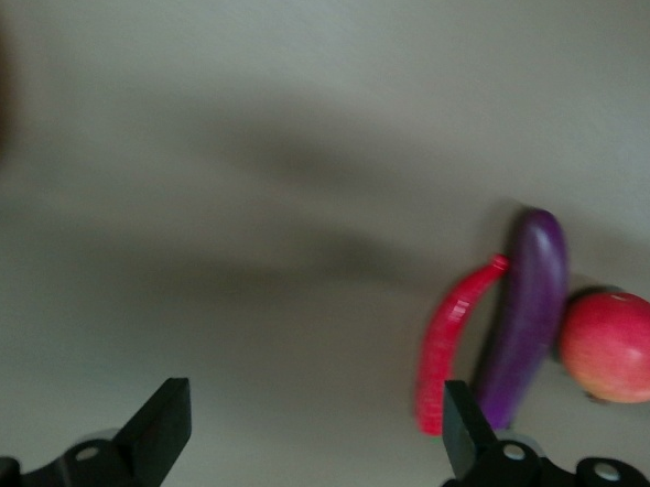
**Question:** right or left: where does the red fruit at (619, 344) have to go to get to the chili pepper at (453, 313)?
**Answer:** left

**Question:** What displacement of the purple eggplant at (538, 272), in camera-frame left/right, up/down and forward/back, would make it coincide with the red fruit at (619, 344)? In meters, please. Use signs: + is right and up and forward.
**Answer:** 0.066, -0.054, 0.015

**Question:** would the gripper's fingertips end up beyond the chili pepper after going 0.067 meters forward? Yes or no?
**Answer:** No.

